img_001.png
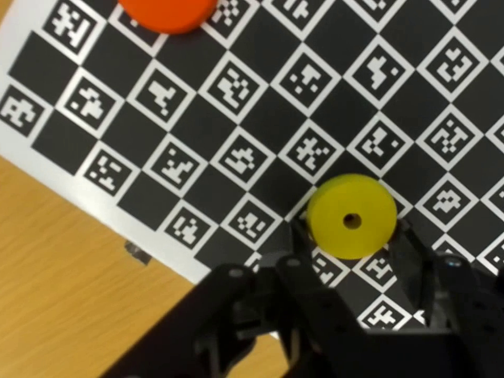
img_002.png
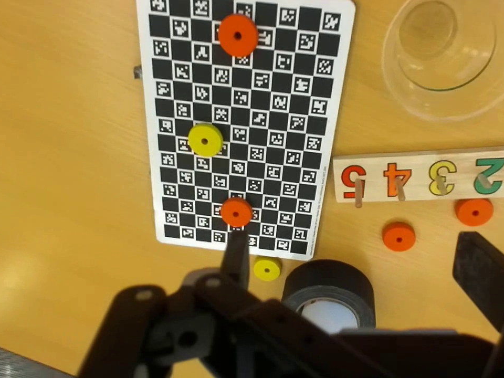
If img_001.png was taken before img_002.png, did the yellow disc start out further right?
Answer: yes
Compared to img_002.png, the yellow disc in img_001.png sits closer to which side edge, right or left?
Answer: right
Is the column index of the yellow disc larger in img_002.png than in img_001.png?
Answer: no
